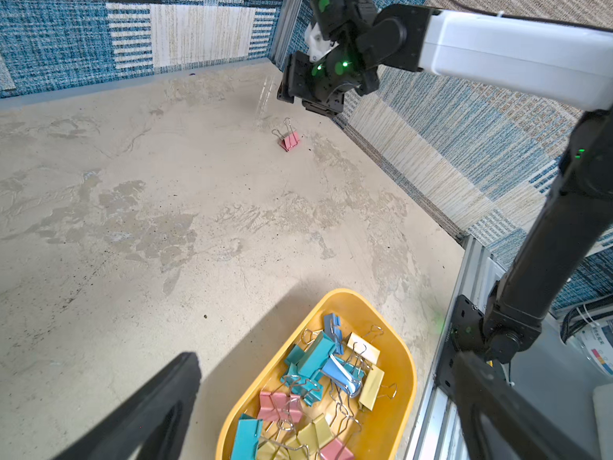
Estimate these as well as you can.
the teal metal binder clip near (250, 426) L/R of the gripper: Left.
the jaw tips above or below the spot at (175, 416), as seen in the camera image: Above.
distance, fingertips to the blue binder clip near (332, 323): 0.31 metres.
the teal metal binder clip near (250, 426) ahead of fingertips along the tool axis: 0.09 metres.
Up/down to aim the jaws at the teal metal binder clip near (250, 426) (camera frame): Down.
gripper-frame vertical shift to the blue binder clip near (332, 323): Down: 0.22 metres.
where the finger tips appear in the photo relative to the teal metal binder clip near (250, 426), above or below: Above.
